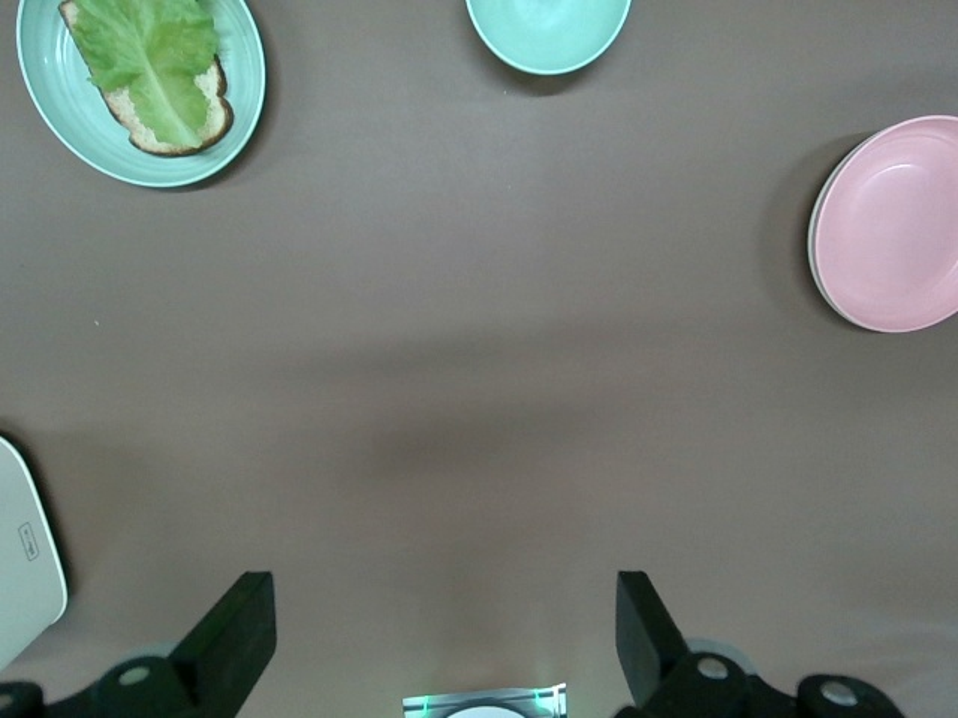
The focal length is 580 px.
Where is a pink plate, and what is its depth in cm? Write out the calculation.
Pixel: (897, 225)
Edge pixels: (883, 130), (883, 332)
Size in pixels = 332 - 130 = 202 px
True size ≈ 19.0 cm
Depth = focal length · true size / size in pixels = 580 · 19.0 / 202 = 54.6 cm
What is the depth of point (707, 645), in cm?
67.5
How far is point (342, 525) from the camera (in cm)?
62.0
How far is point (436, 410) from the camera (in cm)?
59.1
